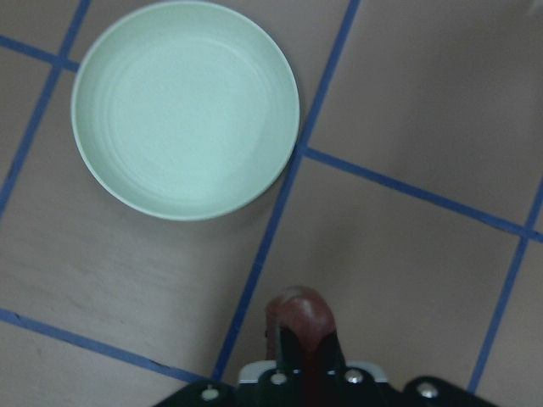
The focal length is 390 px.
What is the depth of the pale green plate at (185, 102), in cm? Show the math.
Actual size ~ 19.8 cm
Edges: (71, 110), (299, 110)
Size in pixels = 299 - 71 = 228 px
Distance = focal length * actual size / size in pixels = 390 * 19.8 / 228 = 33.9 cm
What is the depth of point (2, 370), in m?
0.355
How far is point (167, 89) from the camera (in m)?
0.368
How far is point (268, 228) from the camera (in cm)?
37.6
